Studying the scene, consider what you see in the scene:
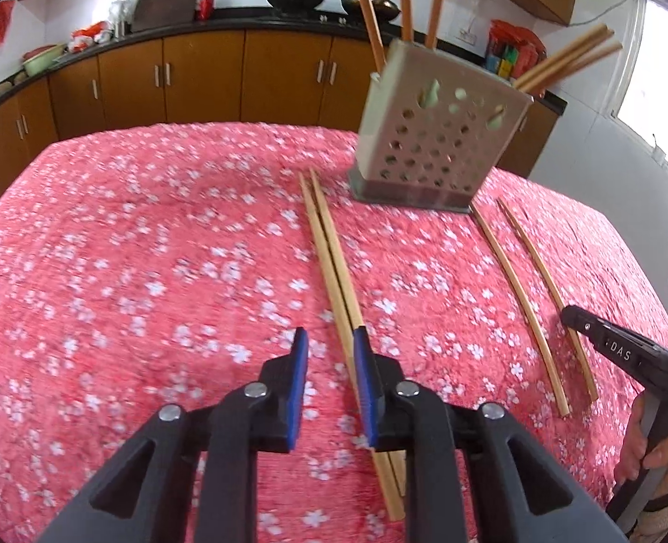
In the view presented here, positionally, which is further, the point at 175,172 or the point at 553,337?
the point at 175,172

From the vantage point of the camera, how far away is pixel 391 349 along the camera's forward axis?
0.493 feet

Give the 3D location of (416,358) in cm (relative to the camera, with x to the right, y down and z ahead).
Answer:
(4.6, 4.9, 14.8)

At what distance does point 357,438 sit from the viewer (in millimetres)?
116

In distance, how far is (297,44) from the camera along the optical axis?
87.2 centimetres

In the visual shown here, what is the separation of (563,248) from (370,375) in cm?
34.5

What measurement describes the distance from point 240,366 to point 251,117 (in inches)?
50.09

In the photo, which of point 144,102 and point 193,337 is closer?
point 193,337

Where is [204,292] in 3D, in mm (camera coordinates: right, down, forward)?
(-74, 12, 150)

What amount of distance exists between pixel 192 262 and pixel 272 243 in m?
0.054

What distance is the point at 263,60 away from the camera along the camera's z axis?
2.957 ft

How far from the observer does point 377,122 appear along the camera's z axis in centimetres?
18.5

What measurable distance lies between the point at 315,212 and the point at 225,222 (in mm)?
67

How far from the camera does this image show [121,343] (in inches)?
4.63

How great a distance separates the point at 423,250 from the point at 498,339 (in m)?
0.087

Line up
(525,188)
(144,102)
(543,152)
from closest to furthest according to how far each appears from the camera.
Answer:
(525,188) < (144,102) < (543,152)

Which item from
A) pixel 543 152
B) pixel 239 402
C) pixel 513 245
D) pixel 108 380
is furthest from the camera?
pixel 543 152

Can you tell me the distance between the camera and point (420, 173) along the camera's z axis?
217mm

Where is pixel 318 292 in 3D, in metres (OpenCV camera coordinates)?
(-0.009, 0.012, 0.166)

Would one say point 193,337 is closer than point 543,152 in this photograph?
Yes

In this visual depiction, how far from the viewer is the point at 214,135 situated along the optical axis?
0.269 metres

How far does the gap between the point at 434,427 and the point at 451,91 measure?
19.9cm

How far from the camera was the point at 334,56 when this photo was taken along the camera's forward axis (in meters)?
0.937
